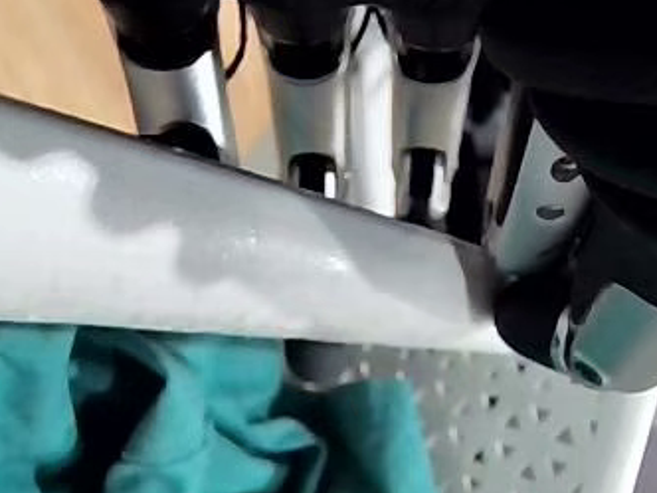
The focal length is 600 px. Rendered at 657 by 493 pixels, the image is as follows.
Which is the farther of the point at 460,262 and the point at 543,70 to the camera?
the point at 460,262

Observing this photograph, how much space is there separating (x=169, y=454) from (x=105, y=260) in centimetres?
5.7

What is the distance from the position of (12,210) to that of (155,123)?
0.06 m

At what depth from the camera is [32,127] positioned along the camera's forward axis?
0.231 ft

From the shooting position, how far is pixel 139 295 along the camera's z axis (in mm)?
78

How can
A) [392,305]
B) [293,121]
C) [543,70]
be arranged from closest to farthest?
[543,70] < [392,305] < [293,121]

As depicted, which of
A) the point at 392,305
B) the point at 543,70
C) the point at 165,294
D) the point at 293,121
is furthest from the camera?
the point at 293,121

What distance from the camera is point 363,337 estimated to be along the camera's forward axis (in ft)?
0.36

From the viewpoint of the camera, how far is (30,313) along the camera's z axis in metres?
0.08

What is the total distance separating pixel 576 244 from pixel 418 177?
5.3 centimetres

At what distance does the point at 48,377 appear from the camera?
0.11 meters

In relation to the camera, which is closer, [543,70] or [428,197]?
[543,70]

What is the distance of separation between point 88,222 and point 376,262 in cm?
4.5

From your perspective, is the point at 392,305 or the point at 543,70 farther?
the point at 392,305

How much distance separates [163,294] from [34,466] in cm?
5.3

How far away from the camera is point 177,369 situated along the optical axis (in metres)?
0.12

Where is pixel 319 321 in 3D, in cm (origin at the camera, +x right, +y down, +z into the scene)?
(-0.2, 1.3, 10.1)

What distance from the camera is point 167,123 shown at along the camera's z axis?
0.417 feet

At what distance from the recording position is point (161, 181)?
79 millimetres

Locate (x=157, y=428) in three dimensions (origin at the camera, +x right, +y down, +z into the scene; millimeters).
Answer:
(-34, 37, 117)

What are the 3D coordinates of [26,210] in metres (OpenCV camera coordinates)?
(-0.033, -0.004, 0.070)

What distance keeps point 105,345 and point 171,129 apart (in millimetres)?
46

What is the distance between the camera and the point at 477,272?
0.384 feet
